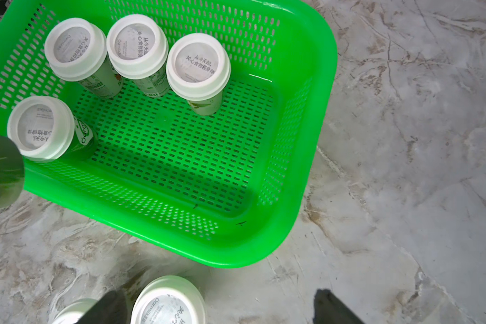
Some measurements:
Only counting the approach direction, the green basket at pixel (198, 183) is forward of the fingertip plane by 205mm.
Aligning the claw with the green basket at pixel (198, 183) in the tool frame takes 31mm to the left and 65mm down.
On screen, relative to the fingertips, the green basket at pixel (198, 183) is higher.
